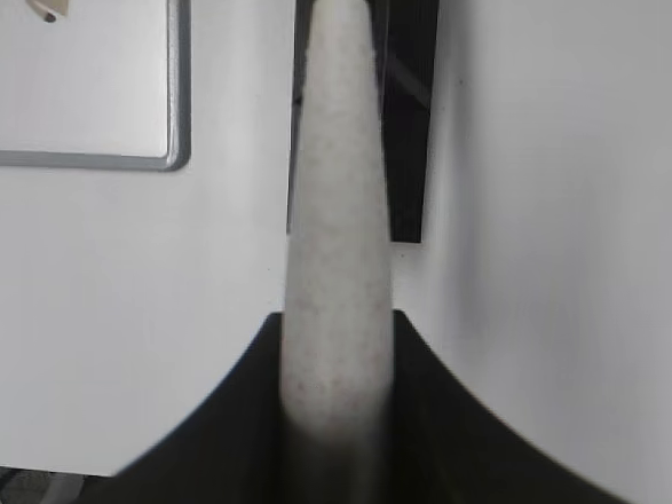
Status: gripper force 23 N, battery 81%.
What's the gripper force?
The gripper force is 23 N.
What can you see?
I can see a long pale rod-like shape in front, a black rectangular object, a white panel with a grey rim, a white surface and dark gripper parts at the bottom.
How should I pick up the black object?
Grip it gently across its two long sides, keeping clear of the grey-rimmed item nearby.
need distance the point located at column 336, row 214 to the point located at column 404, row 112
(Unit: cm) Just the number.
23.8
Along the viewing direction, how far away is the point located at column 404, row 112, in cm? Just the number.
30.9
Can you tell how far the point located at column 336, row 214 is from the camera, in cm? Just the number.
8.5
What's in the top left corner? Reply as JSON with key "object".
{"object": "white panel with a grey rim"}
